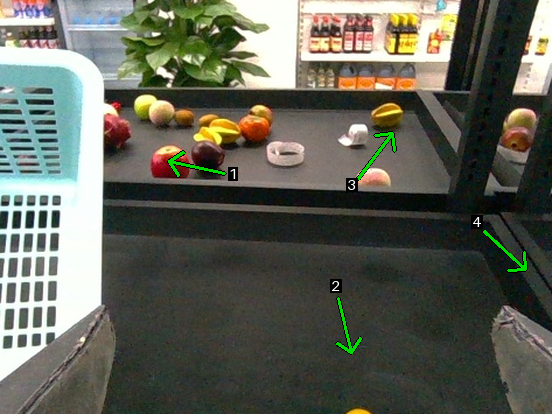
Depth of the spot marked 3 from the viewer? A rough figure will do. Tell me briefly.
About 139 cm from the camera.

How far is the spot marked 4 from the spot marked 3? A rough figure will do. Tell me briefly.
Close to 72 cm.

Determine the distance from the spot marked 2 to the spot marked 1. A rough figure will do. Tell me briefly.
Close to 61 cm.

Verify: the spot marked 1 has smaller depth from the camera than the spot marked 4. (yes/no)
no

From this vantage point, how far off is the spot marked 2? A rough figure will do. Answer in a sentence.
I'd say 67 cm.

